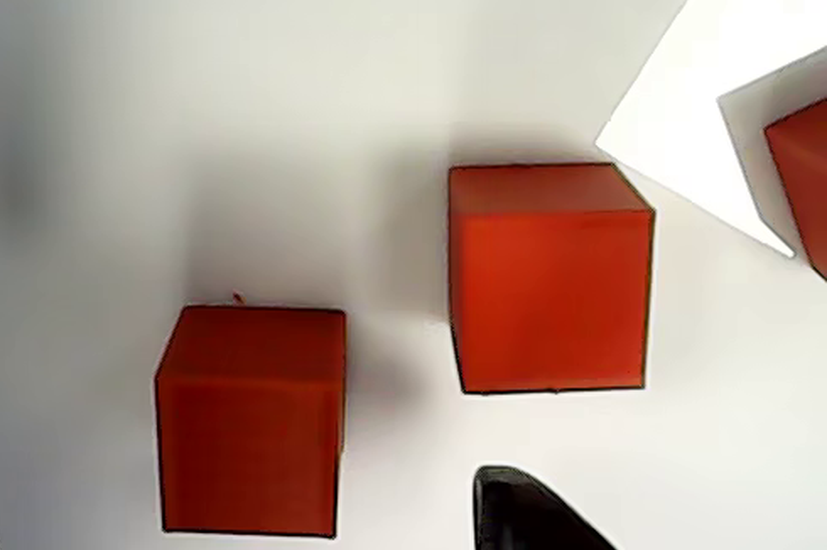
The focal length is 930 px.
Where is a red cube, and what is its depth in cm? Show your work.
Pixel: (250, 378)
Endpoints: (157, 416), (343, 424)
Size in the image = √((343 - 157)² + (424 - 416)²) = 186 px
Actual size ≈ 2.3 cm
Distance from the camera = focal length · actual size / size in the image = 930 · 2.3 / 186 = 11.5 cm
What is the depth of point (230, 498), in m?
0.112
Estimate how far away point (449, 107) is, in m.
0.122
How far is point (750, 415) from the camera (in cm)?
13.5
